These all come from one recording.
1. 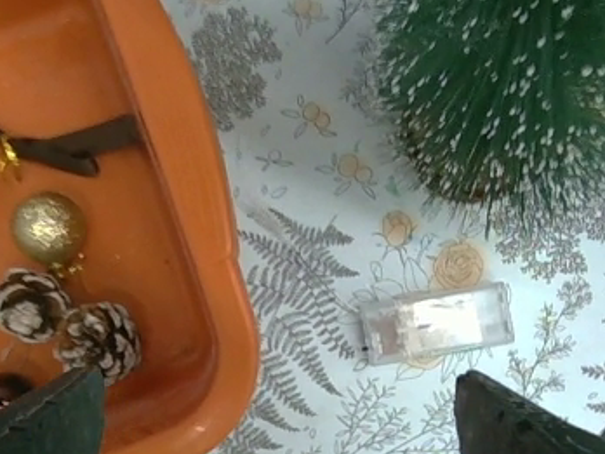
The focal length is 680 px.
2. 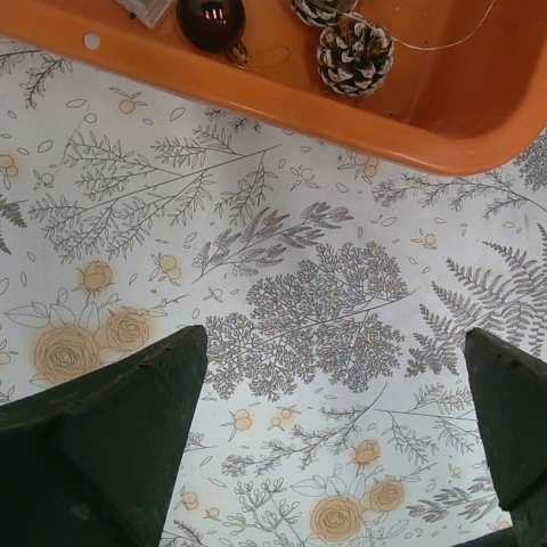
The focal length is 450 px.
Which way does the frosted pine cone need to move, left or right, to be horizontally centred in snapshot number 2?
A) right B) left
B

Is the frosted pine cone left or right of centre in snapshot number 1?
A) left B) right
A

